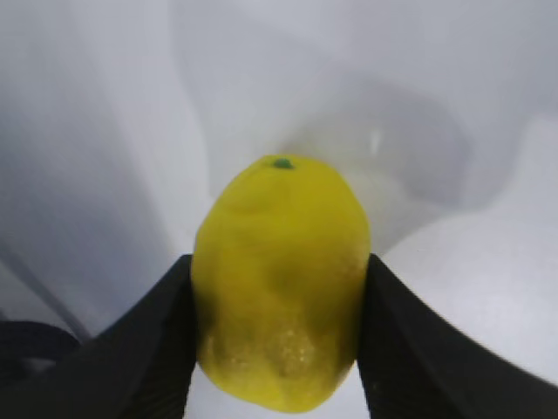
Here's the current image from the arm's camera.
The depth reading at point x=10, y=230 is 8.2 inches.
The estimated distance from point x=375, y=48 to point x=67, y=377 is 3.9 inches.
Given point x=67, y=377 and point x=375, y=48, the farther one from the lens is point x=375, y=48.
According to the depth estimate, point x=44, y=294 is 8.7 inches from the camera.
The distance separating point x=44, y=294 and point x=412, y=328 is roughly 8.0 inches.
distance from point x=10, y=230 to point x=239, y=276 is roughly 6.4 inches
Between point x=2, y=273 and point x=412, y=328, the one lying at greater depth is point x=2, y=273.
